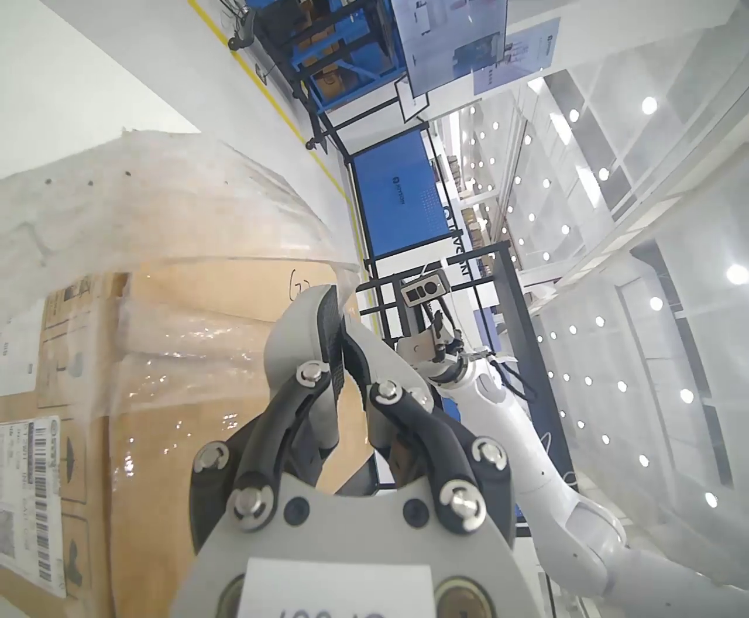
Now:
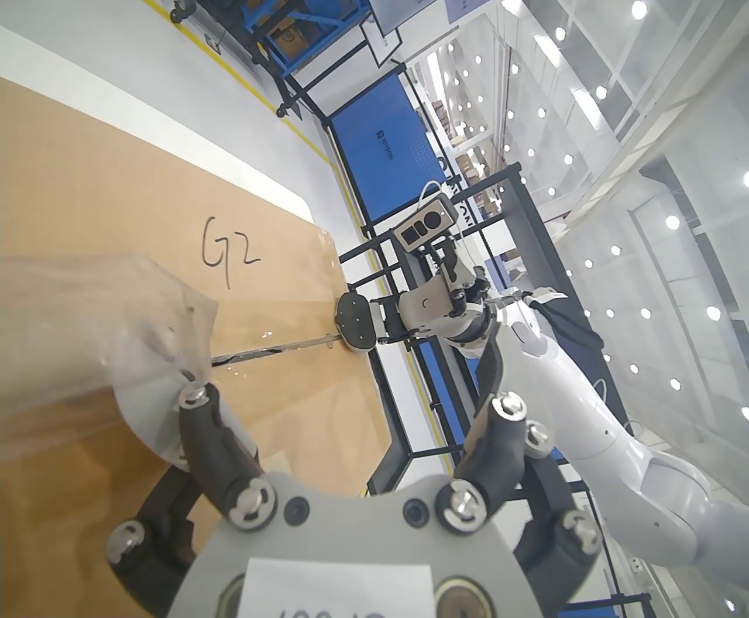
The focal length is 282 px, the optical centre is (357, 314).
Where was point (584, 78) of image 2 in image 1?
[590, 159]
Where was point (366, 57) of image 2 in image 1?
[394, 111]
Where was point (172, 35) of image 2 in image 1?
[227, 62]
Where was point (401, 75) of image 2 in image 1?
[423, 131]
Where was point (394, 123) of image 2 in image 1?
[410, 172]
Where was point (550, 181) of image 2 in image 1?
[546, 246]
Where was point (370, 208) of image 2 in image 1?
[375, 244]
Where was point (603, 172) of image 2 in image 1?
[595, 247]
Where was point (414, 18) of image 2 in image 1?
[444, 87]
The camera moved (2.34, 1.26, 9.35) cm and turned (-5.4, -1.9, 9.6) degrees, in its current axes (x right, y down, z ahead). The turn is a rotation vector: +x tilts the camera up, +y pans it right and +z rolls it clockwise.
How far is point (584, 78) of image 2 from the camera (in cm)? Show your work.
In image 1: (590, 159)
Lens distortion: too large to triangulate
Depth ≈ 324.4 cm
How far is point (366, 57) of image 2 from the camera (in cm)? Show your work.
In image 1: (394, 111)
Lens distortion: too large to triangulate
Depth ≈ 284.8 cm
